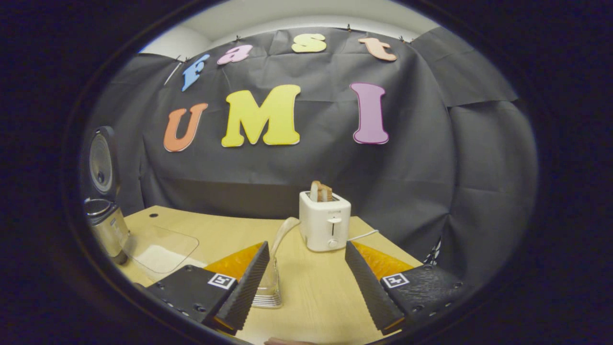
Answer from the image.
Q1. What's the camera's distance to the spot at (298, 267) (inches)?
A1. 12.7

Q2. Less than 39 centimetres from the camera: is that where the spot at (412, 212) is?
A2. No

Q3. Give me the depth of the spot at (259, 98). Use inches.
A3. 22.8

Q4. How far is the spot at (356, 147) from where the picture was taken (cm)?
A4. 56.9

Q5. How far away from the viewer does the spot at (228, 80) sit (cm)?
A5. 57.4

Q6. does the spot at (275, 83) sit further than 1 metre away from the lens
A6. No

